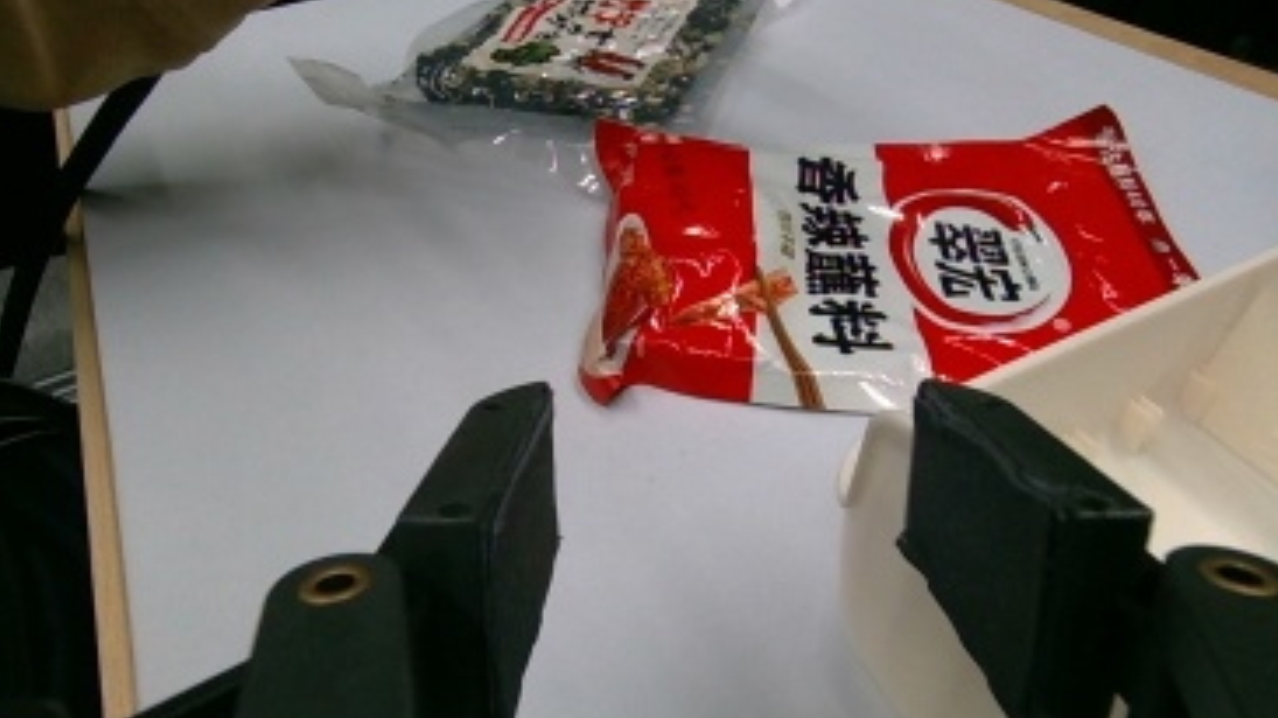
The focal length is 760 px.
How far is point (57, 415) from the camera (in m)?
0.378
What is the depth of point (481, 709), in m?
0.073
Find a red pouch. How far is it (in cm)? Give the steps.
Pixel: (824, 274)
Endpoints: (607, 271), (1181, 255)
Size in pixels = √((1181 - 607)² + (271 - 255)²) = 574 px
Physical size ≈ 20.9 cm
Depth = focal length × physical size / size in pixels = 760 × 20.9 / 574 = 27.7 cm
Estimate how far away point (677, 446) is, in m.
0.233
